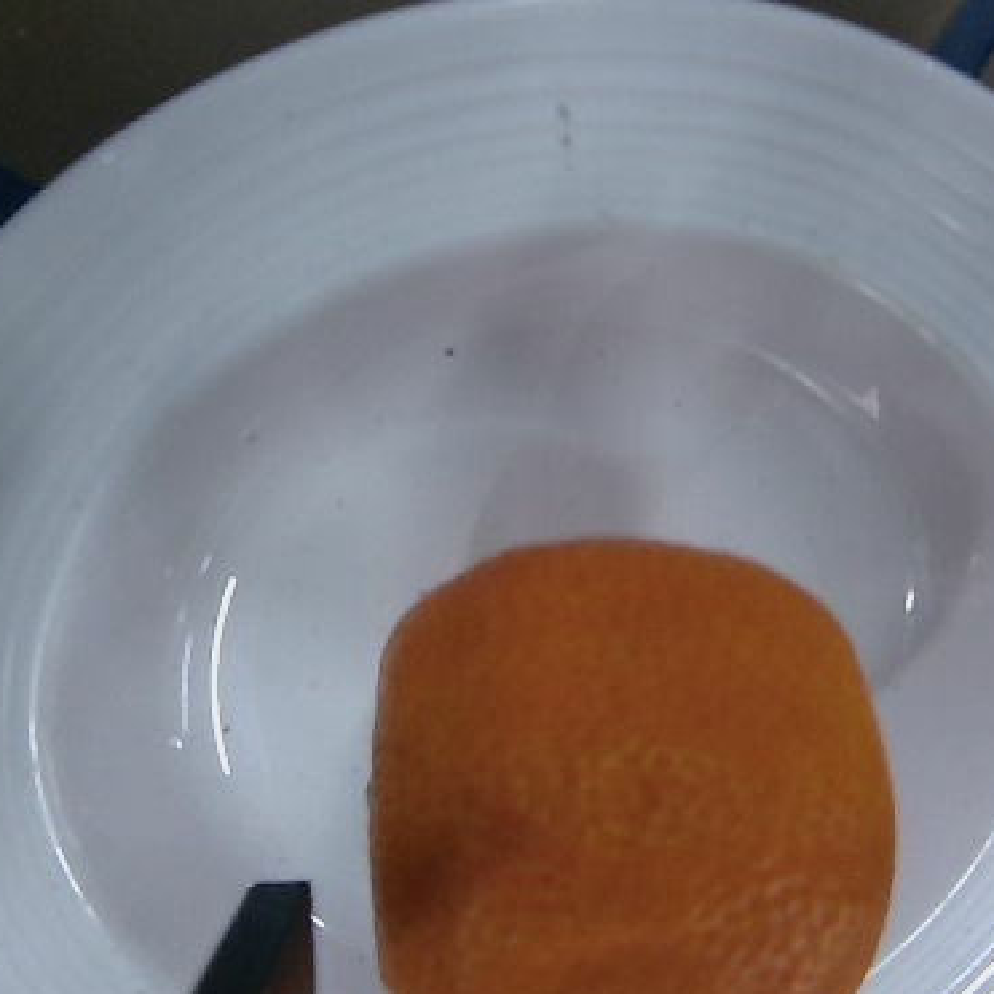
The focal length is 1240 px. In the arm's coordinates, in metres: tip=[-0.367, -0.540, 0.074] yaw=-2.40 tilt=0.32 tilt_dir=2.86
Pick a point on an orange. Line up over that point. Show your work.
Orange: at (628, 810)
Spot straight below the gripper: (660, 913)
Offset right in the image ≈ -0.003 m
Offset up in the image ≈ 0.012 m
Image right, in the arm's axes = (cos(yaw), sin(yaw)) = (cos(-2.40), sin(-2.40)) = (-0.737, -0.675)
Image up, in the arm's axes = (-sin(yaw), cos(yaw)) = (0.675, -0.737)
Move = offset right × image right + offset up × image up = -0.003 × (-0.737, -0.675) + 0.012 × (0.675, -0.737) = (0.010, -0.007) m
Target = tip + move = (-0.367, -0.540) + (0.010, -0.007) = (-0.357, -0.547) m
Length of the move = √(0.010² + (-0.007)²) = 0.012 m
Lined up to begin with (within 0.02 m)? 0.012 < 0.02, so yes
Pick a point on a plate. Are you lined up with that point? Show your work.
Plate: at (1, 446)
Spot straight below the gripper: (660, 913)
Offset right in the image ≈ -0.082 m
Offset up in the image ≈ 0.056 m
Image right, in the arm's axes = (cos(yaw), sin(yaw)) = (cos(-2.40), sin(-2.40)) = (-0.737, -0.675)
Image up, in the arm's axes = (-sin(yaw), cos(yaw)) = (0.675, -0.737)
Move = offset right × image right + offset up × image up = -0.082 × (-0.737, -0.675) + 0.056 × (0.675, -0.737) = (0.098, 0.014) m
Target = tip + move = (-0.367, -0.540) + (0.098, 0.014) = (-0.269, -0.526) m
Length of the move = √(0.098² + 0.014²) = 0.099 m
Lined up (within 0.02 m)? 0.099 ≥ 0.02, so no
